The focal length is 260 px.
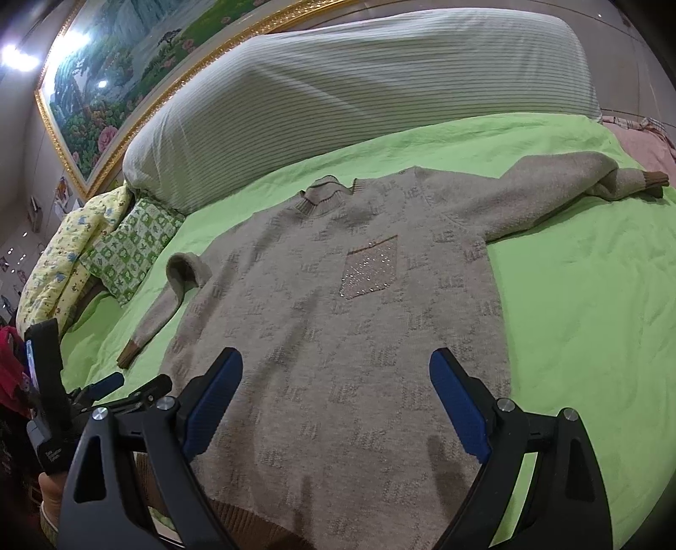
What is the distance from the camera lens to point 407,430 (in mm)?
154

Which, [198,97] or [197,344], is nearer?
[197,344]

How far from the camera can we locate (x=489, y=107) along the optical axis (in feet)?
1.241

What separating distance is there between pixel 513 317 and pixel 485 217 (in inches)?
4.80

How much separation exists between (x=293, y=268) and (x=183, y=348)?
0.191 m

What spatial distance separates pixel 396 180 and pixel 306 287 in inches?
8.71

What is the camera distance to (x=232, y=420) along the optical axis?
216mm

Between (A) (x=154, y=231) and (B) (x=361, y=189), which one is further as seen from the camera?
(A) (x=154, y=231)

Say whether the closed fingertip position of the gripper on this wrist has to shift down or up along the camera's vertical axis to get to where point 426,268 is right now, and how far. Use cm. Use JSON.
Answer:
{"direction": "up", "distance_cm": 5.0}

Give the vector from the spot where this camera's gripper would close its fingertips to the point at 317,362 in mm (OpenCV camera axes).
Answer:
(-18, 37, 101)

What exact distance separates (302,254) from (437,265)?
0.194 meters

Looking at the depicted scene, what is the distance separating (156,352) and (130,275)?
1.274 feet

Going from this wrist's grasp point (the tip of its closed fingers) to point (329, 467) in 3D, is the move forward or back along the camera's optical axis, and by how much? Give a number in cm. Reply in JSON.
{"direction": "forward", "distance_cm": 2.4}

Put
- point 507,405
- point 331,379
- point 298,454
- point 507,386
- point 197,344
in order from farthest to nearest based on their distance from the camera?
point 197,344 > point 331,379 > point 298,454 > point 507,386 > point 507,405

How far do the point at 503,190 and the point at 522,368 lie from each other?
19.6cm

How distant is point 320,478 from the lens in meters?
0.149

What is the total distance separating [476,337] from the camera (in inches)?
6.74

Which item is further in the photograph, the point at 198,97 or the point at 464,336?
the point at 198,97

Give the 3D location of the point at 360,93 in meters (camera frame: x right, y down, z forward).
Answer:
(0.048, -0.368, 0.412)

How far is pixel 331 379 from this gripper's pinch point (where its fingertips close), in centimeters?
9.5

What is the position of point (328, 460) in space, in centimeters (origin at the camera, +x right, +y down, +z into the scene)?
(-0.5, 13.0, 15.8)

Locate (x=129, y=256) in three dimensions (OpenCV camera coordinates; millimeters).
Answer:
(-613, -75, 593)

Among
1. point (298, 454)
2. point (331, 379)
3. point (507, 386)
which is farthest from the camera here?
point (331, 379)

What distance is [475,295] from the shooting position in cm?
19.5

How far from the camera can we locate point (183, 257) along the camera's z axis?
0.415m

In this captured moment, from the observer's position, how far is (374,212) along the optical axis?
361 mm

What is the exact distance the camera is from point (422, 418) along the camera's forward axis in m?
0.155
